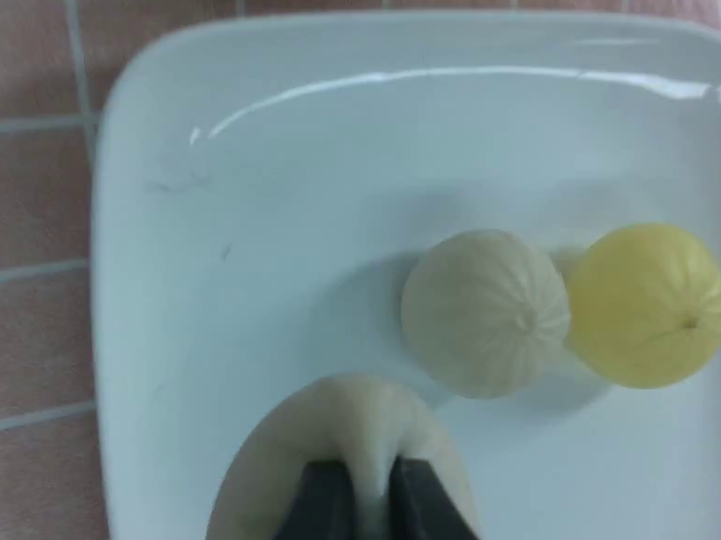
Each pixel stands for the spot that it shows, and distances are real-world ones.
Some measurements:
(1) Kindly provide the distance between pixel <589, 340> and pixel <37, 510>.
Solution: 16.9 centimetres.
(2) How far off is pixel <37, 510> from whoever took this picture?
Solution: 22.1 centimetres.
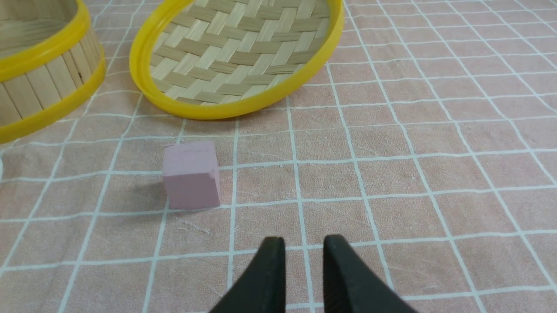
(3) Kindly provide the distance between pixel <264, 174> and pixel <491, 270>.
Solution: 16.5 centimetres.
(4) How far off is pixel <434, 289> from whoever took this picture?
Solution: 23.1 centimetres.
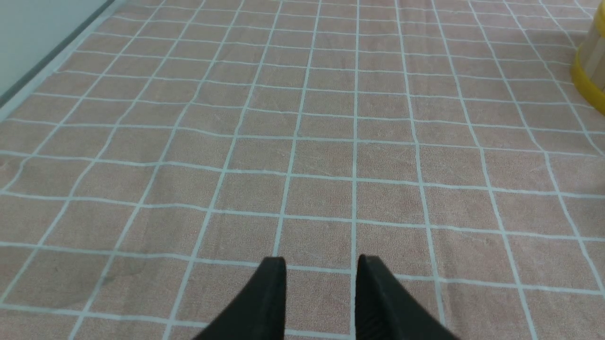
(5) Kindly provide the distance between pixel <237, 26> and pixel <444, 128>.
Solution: 26.4 centimetres.
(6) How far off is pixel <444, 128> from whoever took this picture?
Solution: 35.7 centimetres.
